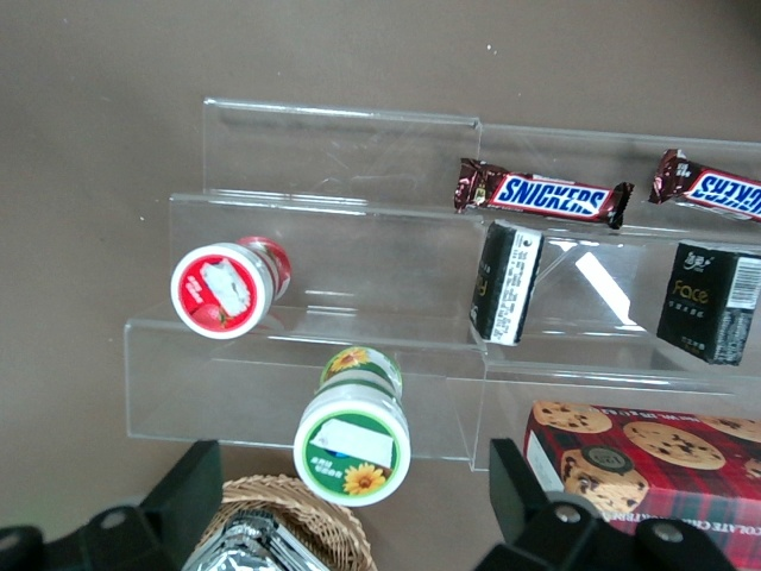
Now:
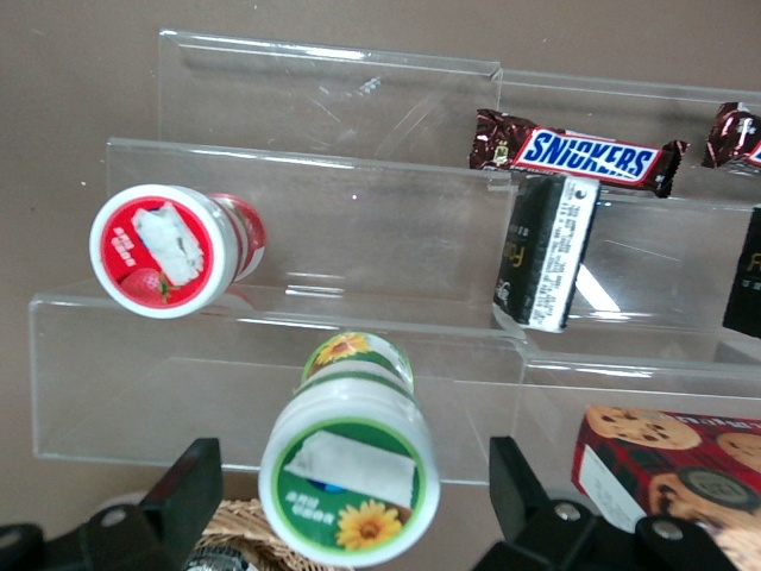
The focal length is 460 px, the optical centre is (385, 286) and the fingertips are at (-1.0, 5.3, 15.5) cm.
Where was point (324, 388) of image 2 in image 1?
[335, 390]
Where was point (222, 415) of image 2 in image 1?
[263, 407]
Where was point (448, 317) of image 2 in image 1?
[432, 331]
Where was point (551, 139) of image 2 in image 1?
[520, 183]
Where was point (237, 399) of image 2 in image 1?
[273, 394]
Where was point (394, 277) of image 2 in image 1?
[391, 299]
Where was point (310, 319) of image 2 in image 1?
[326, 336]
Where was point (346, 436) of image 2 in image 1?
[348, 422]
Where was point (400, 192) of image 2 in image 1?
[395, 233]
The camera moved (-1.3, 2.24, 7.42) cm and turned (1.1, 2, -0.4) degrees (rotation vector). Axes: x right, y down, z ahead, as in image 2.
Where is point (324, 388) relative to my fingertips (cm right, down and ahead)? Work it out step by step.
Match in image 1: (335, 390)
Lens distortion: small, but the parallax is too slight for a reliable depth
Estimated depth ~ 14.6 cm
Right of the camera = (x - centre x) * depth / focal length = (324 - 385) * 14.6 / 460 = -1.9 cm
Down from the camera = (y - centre y) * depth / focal length = (388 - 286) * 14.6 / 460 = 3.2 cm
From the fingertips = (right, down, depth) - fingertips = (-1.9, 3.2, 14.6) - (-1.0, 5.3, 15.5) = (-0.9, -2.1, -0.9) cm
Between the fingers? no
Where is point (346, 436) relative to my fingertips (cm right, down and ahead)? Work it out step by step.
Match in image 1: (348, 422)
Lens distortion: small
With the camera's turn undone = (348, 422) rotated by (-1.1, -2, 0.4) degrees = (331, 432)
Disparity in x = 331 - 346 = -15 px
Pixels from centre = 331 - 385 = -54 px
Depth = (focal length * move right - pixels from centre * move ahead) / disparity = (460 * (-1.3) - (-54) * 7.42) / (-15) = (-598 - (-400.68)) / (-15) = -197.32 / (-15) = 13.2 cm
Right of the camera = (x - centre x) * depth / focal length = (346 - 385) * 13.2 / 460 = -1.1 cm
Down from the camera = (y - centre y) * depth / focal length = (436 - 286) * 13.2 / 460 = 4.3 cm
From the fingertips = (right, down, depth) - fingertips = (-1.1, 4.3, 13.2) - (-1.0, 5.3, 15.5) = (-0.1, -1.0, -2.3) cm
Between the fingers? maybe
